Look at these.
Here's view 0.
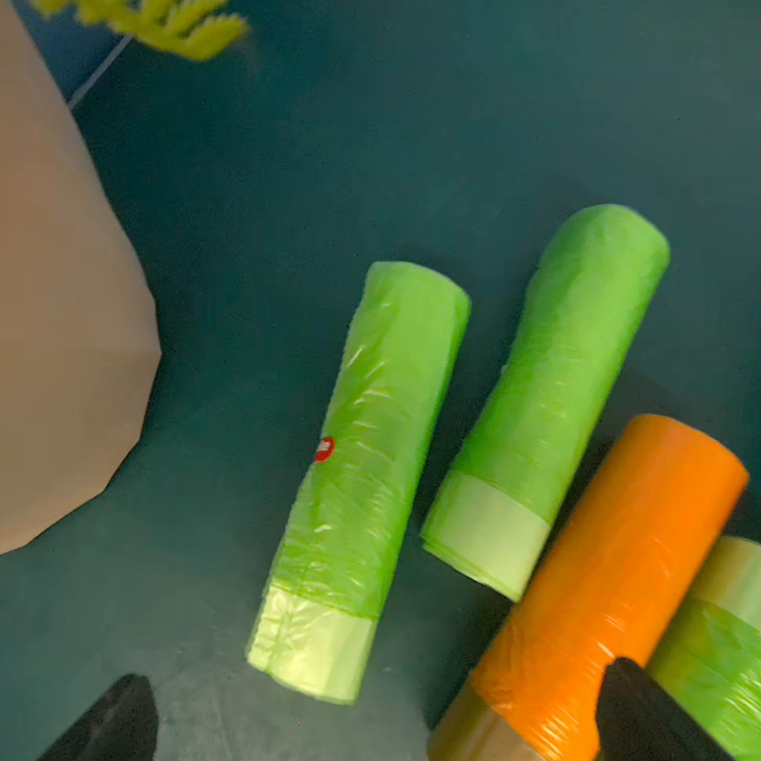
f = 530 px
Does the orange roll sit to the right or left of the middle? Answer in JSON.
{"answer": "right"}
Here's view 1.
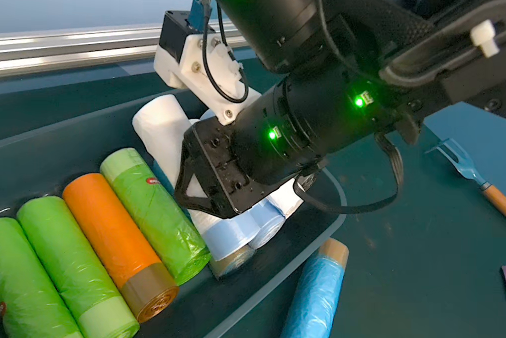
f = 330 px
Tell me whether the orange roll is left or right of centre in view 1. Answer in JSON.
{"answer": "left"}
